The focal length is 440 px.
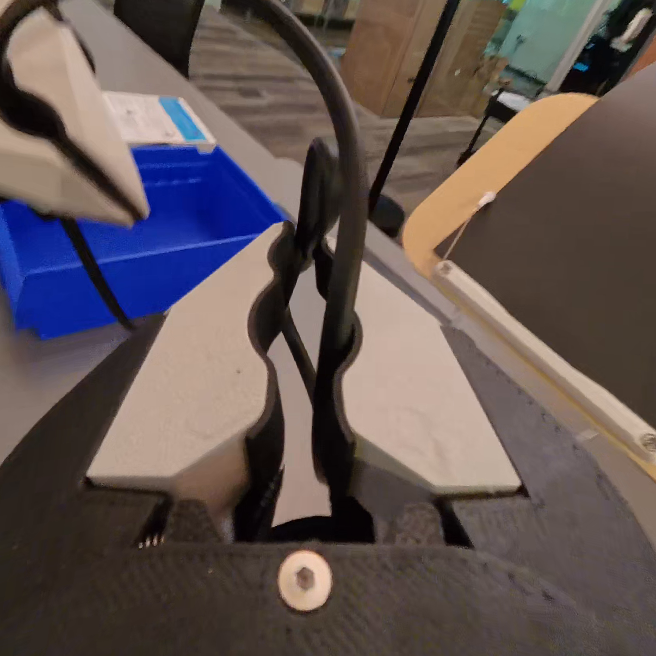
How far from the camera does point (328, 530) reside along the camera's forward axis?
384mm

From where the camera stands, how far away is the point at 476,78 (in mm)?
3720

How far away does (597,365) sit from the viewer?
35.4cm

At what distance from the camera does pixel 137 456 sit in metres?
0.068

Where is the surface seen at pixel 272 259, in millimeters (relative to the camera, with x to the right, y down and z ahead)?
(-15, -19, 113)

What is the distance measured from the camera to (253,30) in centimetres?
422.6

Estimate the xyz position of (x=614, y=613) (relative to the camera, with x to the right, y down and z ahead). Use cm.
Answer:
(3.3, 3.2, 5.7)

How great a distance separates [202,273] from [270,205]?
0.418 ft

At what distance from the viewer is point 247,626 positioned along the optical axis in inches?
1.94

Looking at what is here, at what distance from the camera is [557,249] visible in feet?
1.274

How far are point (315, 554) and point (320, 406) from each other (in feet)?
0.163

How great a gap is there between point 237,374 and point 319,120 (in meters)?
3.209

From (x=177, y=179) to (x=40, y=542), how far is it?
61.7 centimetres

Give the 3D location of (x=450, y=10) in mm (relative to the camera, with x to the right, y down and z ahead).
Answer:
(449, -1193, 1540)

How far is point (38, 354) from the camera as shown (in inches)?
16.36

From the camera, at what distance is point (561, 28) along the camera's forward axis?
11.303 ft

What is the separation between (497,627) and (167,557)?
37 mm
